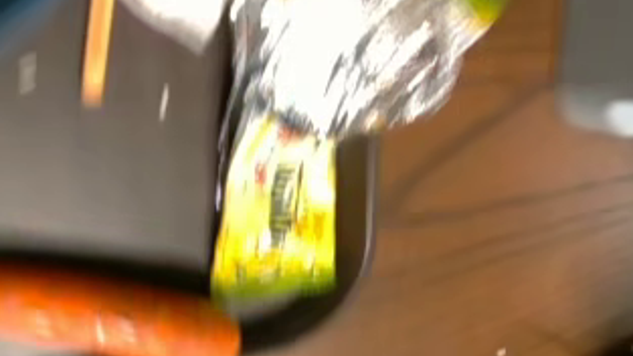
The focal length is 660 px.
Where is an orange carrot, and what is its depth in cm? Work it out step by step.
Position in the image: (148, 328)
Opposite edges: (40, 342), (55, 269)
Apparent size = √((55 − 40)² + (342 − 269)²) = 75 px
Physical size ≈ 2.6 cm
Depth = focal length × physical size / apparent size = 660 × 2.6 / 75 = 22.9 cm
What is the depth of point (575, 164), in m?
0.351
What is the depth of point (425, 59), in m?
0.231
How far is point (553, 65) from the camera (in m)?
0.321
